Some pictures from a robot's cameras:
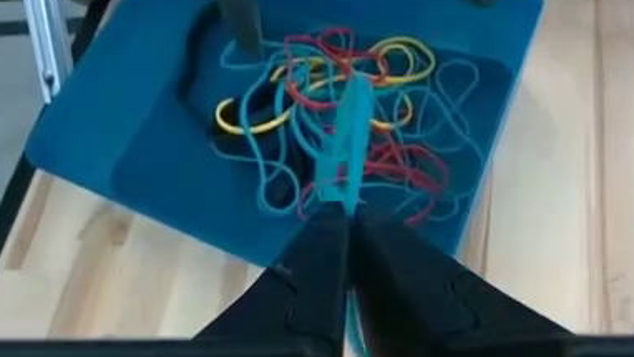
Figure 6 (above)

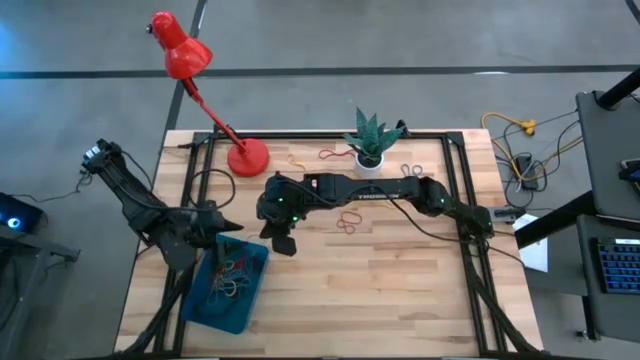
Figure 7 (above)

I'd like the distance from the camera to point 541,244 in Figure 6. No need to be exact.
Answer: approximately 279 mm
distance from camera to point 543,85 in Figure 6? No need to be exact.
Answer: approximately 313 mm
